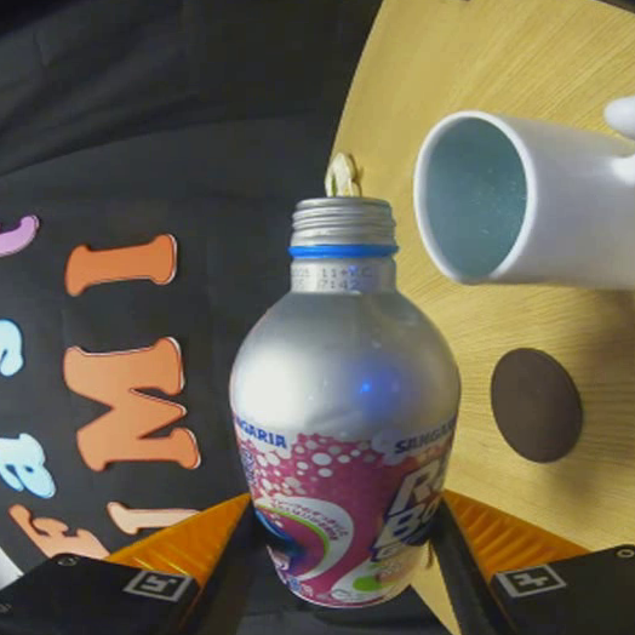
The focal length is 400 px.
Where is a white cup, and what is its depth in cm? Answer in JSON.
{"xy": [562, 205], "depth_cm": 7.3}
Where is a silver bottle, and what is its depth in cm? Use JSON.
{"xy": [342, 371], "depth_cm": 8.6}
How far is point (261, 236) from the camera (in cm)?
63.7
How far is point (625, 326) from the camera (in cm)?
12.1
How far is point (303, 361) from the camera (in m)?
0.088
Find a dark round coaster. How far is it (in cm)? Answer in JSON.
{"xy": [547, 435], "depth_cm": 17.6}
